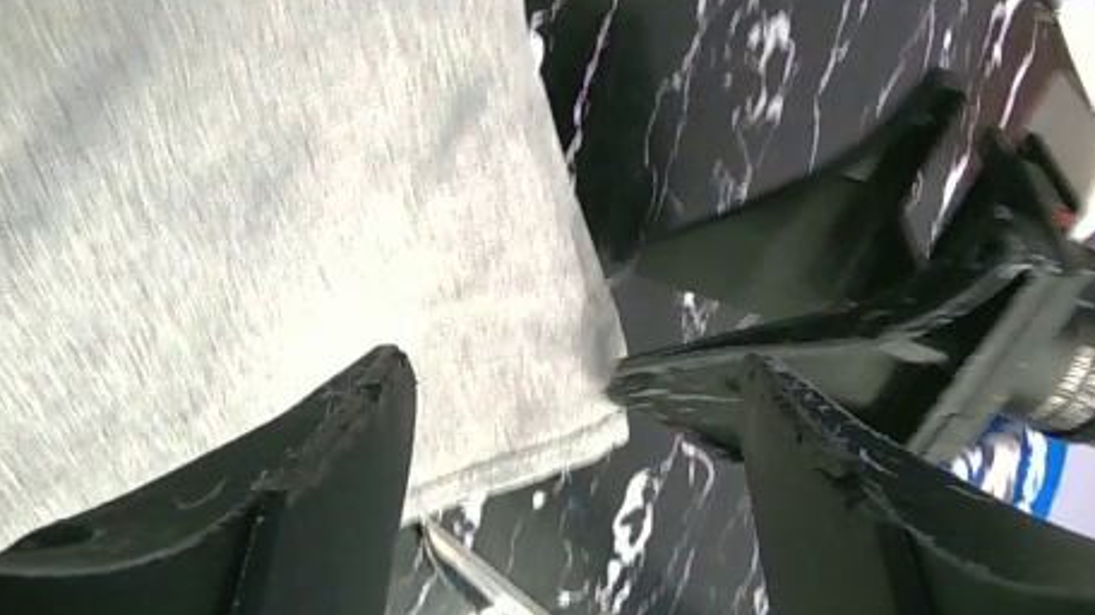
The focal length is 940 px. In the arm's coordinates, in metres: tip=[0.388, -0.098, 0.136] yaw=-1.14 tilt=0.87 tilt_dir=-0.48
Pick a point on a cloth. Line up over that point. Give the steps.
Cloth: pixel (188, 126)
Where the gripper would land: (247, 187)
Offset right in the picture ≈ -0.013 m
Offset up in the picture ≈ 0.018 m
Picture right, in the arm's axes = (cos(yaw), sin(yaw)) = (cos(-1.14), sin(-1.14)) = (0.418, -0.909)
Picture up, in the arm's axes = (-sin(yaw), cos(yaw)) = (0.909, 0.418)
Move = offset right × picture right + offset up × picture up = -0.013 × (0.418, -0.909) + 0.018 × (0.909, 0.418) = (0.011, 0.019) m
New position = tip + move = (0.388, -0.098) + (0.011, 0.019) = (0.399, -0.079) m
Distance to move = √(0.011² + 0.019²) = 0.022 m
Lined up already (within 0.02 m)? 0.022 ≥ 0.02, so no
